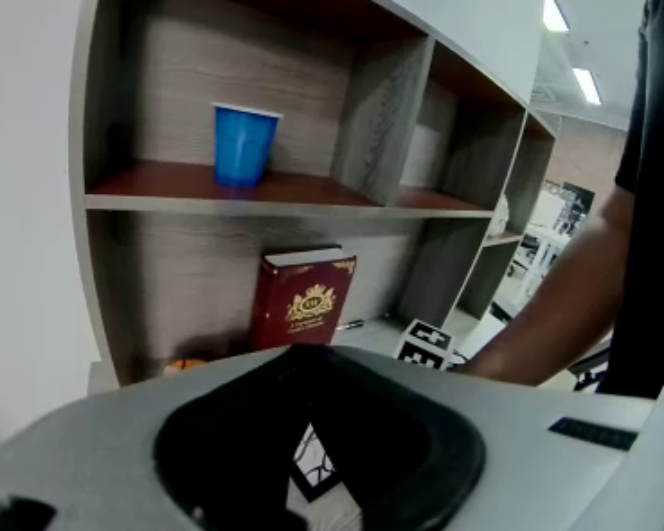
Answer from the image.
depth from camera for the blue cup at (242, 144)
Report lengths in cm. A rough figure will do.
22 centimetres
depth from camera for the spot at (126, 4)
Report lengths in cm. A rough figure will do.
15 centimetres
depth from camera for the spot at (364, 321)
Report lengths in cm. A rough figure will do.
68 centimetres
